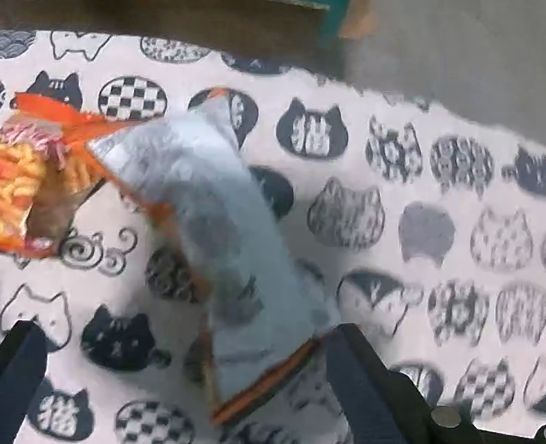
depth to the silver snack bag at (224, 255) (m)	0.167
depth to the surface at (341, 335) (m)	0.112
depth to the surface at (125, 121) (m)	0.181
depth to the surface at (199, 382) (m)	0.205
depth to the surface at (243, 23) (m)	0.380
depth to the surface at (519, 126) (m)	0.789
